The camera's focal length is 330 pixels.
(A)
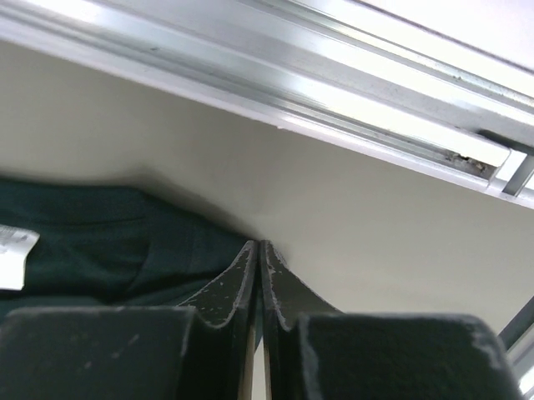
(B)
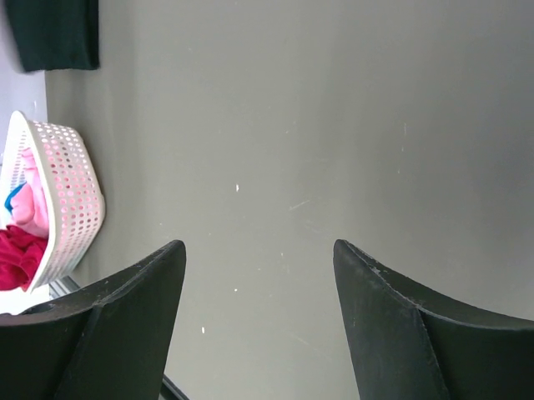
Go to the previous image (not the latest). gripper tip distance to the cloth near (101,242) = 8 cm
